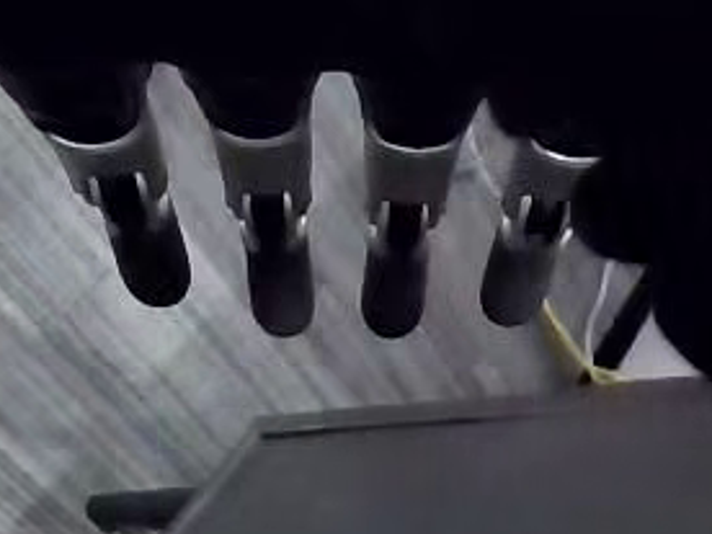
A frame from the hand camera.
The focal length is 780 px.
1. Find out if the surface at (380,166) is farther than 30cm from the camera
no
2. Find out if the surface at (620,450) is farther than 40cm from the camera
no
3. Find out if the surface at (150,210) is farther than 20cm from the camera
no
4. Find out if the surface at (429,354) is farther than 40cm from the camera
yes
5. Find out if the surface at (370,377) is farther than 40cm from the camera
yes
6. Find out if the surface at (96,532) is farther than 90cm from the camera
no
